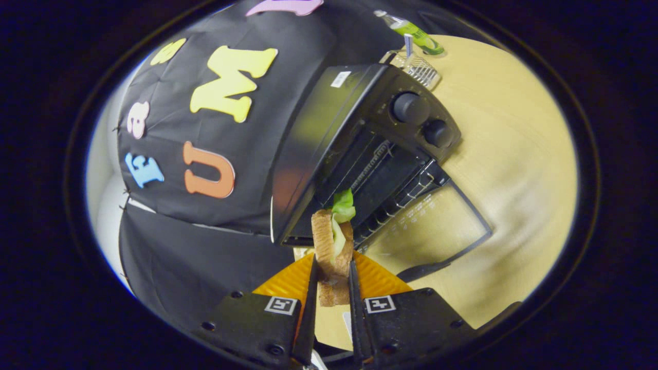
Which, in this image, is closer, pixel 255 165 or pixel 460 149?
pixel 460 149

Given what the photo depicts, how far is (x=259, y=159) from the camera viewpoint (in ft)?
2.027

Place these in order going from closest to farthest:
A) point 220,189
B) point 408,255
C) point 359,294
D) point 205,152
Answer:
point 359,294 → point 408,255 → point 205,152 → point 220,189

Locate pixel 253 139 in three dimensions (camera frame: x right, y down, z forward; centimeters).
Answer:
(-31.1, -21.5, 56.3)

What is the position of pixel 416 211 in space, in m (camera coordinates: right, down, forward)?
(0.147, 0.049, 0.264)

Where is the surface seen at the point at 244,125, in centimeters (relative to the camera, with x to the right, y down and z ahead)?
(-34.0, -27.1, 51.9)

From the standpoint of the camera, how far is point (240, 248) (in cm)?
79.5

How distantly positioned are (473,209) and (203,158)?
2.896 feet

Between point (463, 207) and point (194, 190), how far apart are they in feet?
3.308

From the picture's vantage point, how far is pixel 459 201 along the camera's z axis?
0.199 m

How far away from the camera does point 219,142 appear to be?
1.734 ft

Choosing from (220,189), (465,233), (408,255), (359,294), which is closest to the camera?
(359,294)

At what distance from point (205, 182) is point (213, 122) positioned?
0.331m

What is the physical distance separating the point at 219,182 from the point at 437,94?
868mm

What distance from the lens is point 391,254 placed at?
28.4 centimetres

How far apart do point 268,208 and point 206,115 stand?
58.5 cm

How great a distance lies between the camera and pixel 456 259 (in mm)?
176

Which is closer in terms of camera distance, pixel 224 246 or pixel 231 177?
pixel 231 177

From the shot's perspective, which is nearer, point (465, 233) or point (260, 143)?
point (465, 233)

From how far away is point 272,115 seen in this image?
0.522 meters

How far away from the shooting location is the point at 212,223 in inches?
29.77

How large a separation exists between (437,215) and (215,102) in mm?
785

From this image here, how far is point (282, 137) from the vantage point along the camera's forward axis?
1.912 ft
